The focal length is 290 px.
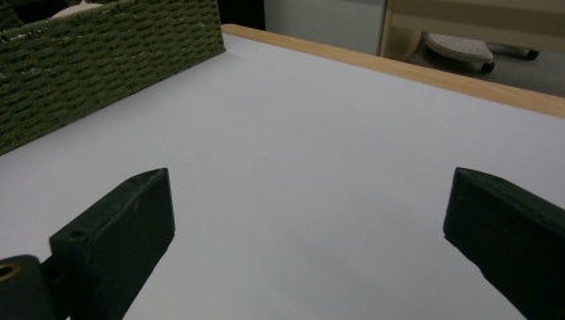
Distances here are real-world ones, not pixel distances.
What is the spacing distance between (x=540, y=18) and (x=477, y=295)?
133.0 cm

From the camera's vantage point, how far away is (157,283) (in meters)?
0.214

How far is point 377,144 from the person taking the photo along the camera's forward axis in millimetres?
314

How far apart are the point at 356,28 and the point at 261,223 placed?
146.9 cm

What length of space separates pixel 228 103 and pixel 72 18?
8.25 inches

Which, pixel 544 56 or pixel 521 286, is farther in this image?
pixel 544 56

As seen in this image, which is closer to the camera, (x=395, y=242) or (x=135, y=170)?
(x=395, y=242)

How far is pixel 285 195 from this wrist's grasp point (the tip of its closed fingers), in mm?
160

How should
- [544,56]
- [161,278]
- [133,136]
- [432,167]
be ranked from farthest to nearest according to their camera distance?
1. [544,56]
2. [133,136]
3. [432,167]
4. [161,278]

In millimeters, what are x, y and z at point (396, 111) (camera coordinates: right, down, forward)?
(141, -60, 357)

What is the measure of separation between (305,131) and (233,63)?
9.18 inches

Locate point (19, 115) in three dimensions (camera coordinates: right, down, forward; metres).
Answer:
(-0.315, -0.053, 0.345)

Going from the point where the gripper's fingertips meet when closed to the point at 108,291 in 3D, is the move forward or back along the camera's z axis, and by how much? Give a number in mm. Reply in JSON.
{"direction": "back", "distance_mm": 48}

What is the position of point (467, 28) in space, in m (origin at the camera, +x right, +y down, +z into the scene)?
(0.780, -0.552, 1.211)

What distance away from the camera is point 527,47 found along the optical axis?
1121 millimetres

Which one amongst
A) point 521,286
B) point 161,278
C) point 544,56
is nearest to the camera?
point 521,286

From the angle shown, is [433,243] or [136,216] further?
[433,243]

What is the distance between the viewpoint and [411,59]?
177.7cm

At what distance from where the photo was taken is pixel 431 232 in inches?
9.07

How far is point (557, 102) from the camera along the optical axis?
381 mm

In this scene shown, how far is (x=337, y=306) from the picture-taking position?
0.195 m

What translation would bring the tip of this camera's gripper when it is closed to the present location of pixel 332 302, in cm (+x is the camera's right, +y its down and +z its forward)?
(2.6, 9.1, 8.4)

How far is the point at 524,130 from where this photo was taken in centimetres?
31.4

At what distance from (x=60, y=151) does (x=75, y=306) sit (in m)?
0.363

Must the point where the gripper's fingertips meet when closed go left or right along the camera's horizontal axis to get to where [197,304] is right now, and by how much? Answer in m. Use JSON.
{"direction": "left", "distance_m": 0.068}

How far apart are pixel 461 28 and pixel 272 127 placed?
1.280 m

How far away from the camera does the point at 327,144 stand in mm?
320
